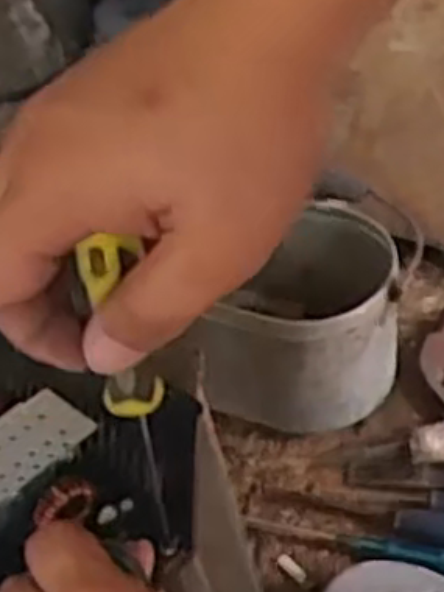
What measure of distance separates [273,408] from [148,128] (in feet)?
2.138

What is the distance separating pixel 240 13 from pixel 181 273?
0.070 meters

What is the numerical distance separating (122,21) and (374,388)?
0.735 meters

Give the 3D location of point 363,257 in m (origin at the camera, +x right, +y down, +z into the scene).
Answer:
(0.139, -0.037, 1.005)

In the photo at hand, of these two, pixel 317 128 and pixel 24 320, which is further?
pixel 24 320

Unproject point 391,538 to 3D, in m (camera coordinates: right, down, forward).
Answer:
(0.138, 0.196, 0.830)

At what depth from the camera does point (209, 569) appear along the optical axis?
66.1 centimetres

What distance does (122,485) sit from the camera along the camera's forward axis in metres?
0.433

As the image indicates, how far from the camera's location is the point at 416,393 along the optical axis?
919mm

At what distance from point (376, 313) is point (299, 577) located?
0.724 feet

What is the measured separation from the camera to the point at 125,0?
138.7cm

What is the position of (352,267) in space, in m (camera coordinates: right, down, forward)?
(0.128, -0.028, 1.008)

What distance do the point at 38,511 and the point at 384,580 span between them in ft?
1.389

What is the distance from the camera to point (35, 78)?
1.355m

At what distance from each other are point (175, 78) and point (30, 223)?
0.055 meters

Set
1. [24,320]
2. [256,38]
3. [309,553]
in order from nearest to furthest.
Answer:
[256,38] → [24,320] → [309,553]

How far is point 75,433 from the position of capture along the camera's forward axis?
42.9 cm

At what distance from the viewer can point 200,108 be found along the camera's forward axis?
10.62 inches

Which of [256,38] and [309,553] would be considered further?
[309,553]

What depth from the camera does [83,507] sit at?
434 millimetres

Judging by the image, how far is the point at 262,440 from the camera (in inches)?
37.08

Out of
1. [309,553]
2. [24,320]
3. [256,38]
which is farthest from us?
[309,553]
